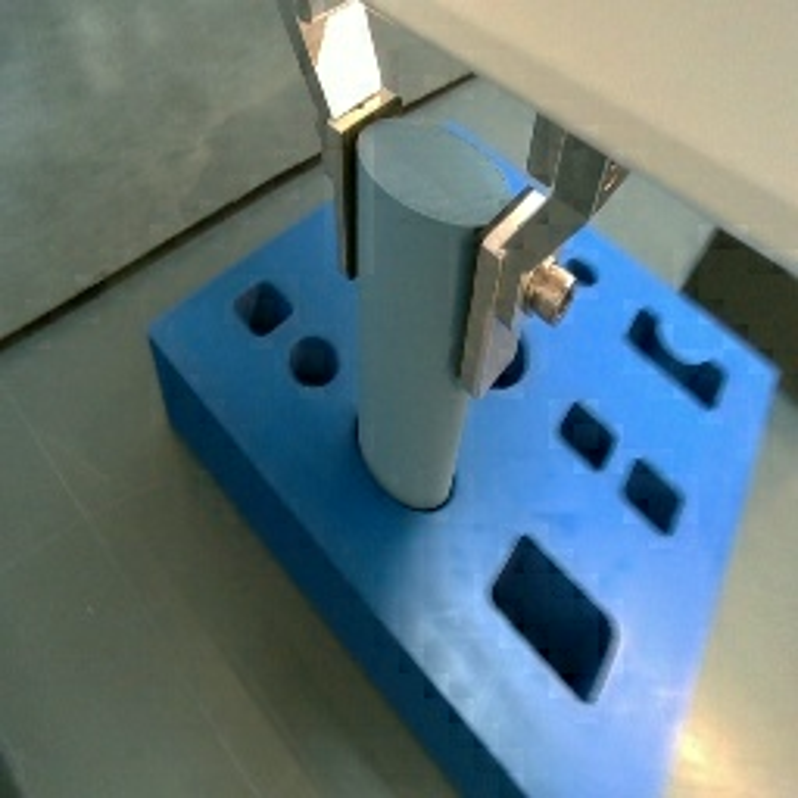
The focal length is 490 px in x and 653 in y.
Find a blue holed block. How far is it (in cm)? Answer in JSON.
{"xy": [543, 631], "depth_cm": 21.2}
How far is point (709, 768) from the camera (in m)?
0.21
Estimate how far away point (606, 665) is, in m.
0.17
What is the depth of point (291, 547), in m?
0.20
